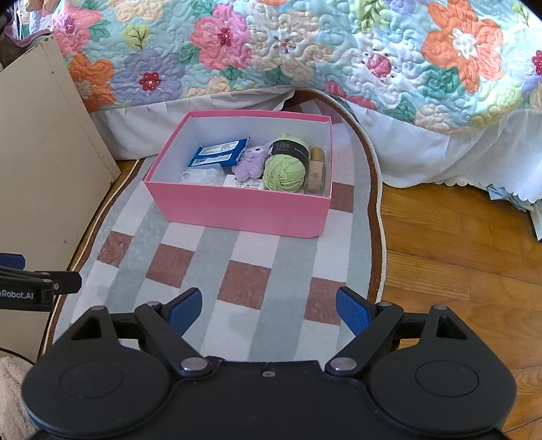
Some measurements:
[request] If you measured from the camera, would the blue packet located at (220, 153) or the white bed skirt located at (416, 149) be closer?
[reply] the white bed skirt
[request] Does the floral quilt located at (305, 50) sit beyond the 6.1 inches mark from the camera?
[reply] yep
[request] Which of these two is further from the camera: the beige bottle located at (314, 169), the point at (393, 95)?
[reply] the beige bottle located at (314, 169)
[request] Of the point at (266, 298) and the point at (424, 183), which sits deeper in the scene?
[reply] the point at (424, 183)
